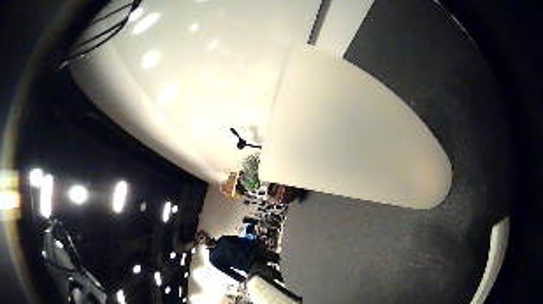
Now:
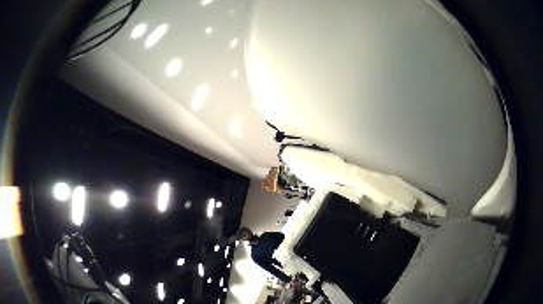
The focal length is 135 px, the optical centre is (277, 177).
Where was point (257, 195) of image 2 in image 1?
[215, 201]
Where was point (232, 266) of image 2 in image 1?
[190, 275]
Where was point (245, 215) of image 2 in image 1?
[201, 221]
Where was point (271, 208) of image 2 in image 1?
[229, 214]
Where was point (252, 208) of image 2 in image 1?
[209, 214]
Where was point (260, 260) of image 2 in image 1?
[220, 265]
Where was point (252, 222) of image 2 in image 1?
[209, 228]
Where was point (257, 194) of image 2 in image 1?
[215, 199]
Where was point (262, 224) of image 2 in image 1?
[219, 230]
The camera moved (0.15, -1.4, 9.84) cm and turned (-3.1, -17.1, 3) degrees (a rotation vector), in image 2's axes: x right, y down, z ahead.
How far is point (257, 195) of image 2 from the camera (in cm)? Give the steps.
Match in image 1: (215, 201)
Lens distortion: small
With the camera's turn undone = (215, 201) rotated by (3.1, 17.1, -3) degrees = (260, 194)
Disparity in x = 260 − 257 = 3 px, too small to triangulate
Depth by eye ≈ 553.2 cm
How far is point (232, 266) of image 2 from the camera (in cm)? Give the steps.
Match in image 1: (190, 275)
Lens distortion: too large to triangulate
Depth by eye ≈ 509.5 cm
